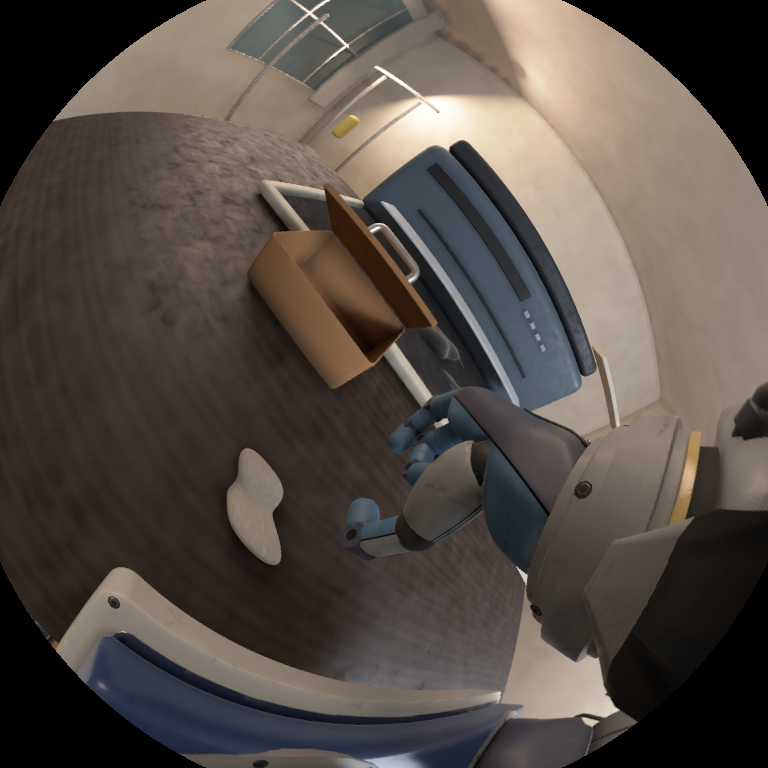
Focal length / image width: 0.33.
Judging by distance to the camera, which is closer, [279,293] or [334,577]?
[334,577]

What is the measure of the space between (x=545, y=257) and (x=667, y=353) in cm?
248.8

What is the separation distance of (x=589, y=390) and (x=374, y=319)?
10.013ft

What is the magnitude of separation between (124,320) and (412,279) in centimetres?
39.5

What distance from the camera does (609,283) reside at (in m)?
1.709

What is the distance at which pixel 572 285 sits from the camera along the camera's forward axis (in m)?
1.909

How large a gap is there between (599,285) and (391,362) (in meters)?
2.648

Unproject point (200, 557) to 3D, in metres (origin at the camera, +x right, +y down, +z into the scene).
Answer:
(-0.176, 0.166, 0.159)

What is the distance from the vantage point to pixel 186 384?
221mm

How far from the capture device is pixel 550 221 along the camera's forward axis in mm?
1697

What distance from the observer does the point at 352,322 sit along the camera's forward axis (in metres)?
0.493

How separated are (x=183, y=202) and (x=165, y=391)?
35.3cm

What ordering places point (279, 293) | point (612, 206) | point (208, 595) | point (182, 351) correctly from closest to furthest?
1. point (208, 595)
2. point (182, 351)
3. point (279, 293)
4. point (612, 206)

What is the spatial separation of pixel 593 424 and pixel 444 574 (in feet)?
10.807

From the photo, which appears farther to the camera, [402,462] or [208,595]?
[402,462]

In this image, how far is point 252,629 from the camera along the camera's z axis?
0.150 metres

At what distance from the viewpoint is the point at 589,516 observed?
3.0cm

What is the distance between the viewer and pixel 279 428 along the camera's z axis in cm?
29.5

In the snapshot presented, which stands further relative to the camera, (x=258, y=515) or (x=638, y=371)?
(x=638, y=371)

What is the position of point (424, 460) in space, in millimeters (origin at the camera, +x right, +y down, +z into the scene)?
(22, 42, 134)

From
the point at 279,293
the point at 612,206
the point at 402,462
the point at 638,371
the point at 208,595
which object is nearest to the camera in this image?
the point at 208,595

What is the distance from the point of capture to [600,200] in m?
1.338

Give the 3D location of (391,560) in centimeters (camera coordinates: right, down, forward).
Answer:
(1.2, 27.3, 32.9)
